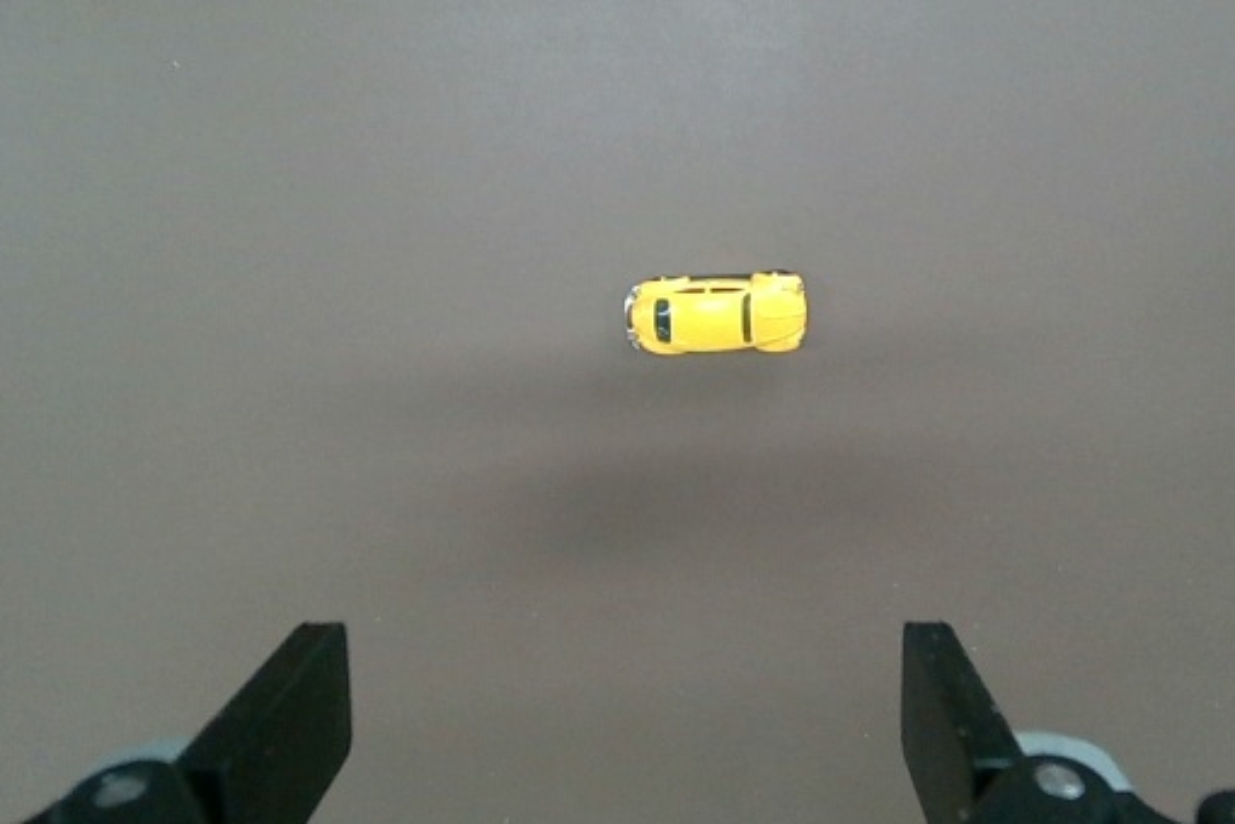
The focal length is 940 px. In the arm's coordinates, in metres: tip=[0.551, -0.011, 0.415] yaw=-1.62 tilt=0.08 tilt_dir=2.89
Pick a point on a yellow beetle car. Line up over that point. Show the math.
Yellow beetle car: pixel (754, 309)
Where the gripper would land: (682, 270)
Offset right in the image ≈ 0.043 m
Offset up in the image ≈ -0.020 m
Image right, in the arm's axes = (cos(yaw), sin(yaw)) = (cos(-1.62), sin(-1.62)) = (-0.049, -0.999)
Image up, in the arm's axes = (-sin(yaw), cos(yaw)) = (0.999, -0.049)
Move = offset right * image right + offset up * image up = 0.043 * (-0.049, -0.999) + (-0.020) * (0.999, -0.049) = (-0.022, -0.042) m
Target = tip + move = (0.551, -0.011) + (-0.022, -0.042) = (0.529, -0.053) m
Distance to move = sqrt((-0.022)^2 + (-0.042)^2) = 0.047 m
Lined up to begin with (within 0.02 m)? 0.047 >= 0.02, so no
